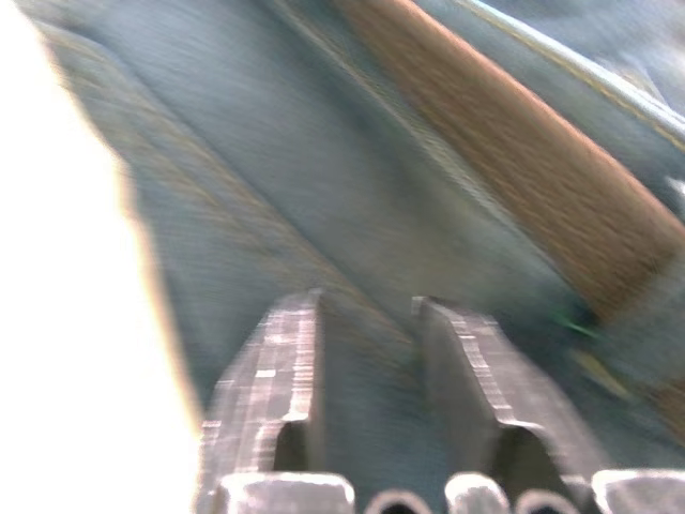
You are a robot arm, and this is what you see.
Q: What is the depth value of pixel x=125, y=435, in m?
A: about 0.110 m
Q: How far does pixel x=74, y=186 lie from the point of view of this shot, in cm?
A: about 12.9 cm
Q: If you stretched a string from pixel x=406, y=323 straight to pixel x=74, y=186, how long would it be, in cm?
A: about 10.9 cm
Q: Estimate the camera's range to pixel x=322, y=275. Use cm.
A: about 10.7 cm
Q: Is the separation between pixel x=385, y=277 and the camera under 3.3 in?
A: no
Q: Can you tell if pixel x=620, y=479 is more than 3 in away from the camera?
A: no
